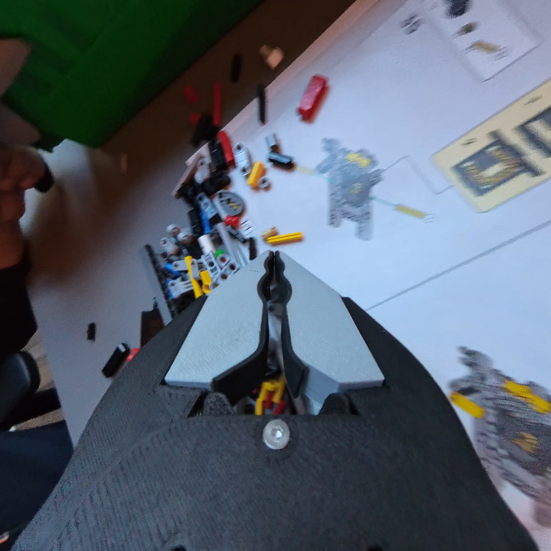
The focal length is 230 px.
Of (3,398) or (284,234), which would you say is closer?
(284,234)

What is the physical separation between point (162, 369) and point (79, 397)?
10.34 inches

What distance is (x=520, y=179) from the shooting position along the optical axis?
105mm

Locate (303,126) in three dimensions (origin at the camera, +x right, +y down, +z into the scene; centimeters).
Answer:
(1.8, -9.5, 14.8)

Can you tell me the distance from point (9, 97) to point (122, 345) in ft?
0.635

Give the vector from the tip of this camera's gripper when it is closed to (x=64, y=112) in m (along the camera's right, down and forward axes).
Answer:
(-0.162, -0.112, 0.025)

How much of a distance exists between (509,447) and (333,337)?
3.57 inches

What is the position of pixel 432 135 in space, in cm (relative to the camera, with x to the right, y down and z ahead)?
(8.2, -7.3, 12.1)

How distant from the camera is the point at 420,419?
5.6 centimetres

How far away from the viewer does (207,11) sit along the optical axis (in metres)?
0.152

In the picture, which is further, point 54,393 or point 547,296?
point 54,393

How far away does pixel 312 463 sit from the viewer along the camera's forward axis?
45 millimetres

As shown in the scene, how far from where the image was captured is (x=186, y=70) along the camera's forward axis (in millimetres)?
183

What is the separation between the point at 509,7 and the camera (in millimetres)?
110

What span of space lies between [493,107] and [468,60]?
0.093 ft

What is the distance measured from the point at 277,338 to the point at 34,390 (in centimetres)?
40.4

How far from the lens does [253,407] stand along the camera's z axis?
15.8 cm

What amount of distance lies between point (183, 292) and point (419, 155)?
0.566 ft

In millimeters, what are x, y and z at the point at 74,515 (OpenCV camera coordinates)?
(-34, 41, 39)

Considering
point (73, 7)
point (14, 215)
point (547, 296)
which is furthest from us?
point (14, 215)

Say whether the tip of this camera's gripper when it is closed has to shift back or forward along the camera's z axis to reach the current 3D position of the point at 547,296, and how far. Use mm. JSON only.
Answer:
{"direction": "back", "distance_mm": 57}

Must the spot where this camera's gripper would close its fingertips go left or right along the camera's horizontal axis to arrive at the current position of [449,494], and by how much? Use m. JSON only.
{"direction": "right", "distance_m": 0.032}

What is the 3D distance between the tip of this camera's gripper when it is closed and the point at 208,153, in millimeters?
95

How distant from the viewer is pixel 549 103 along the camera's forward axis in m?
0.104

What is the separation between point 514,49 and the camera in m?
0.109

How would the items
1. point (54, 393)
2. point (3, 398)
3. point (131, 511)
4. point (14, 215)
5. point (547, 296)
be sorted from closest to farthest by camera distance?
point (131, 511)
point (547, 296)
point (14, 215)
point (3, 398)
point (54, 393)

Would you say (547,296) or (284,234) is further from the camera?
(284,234)
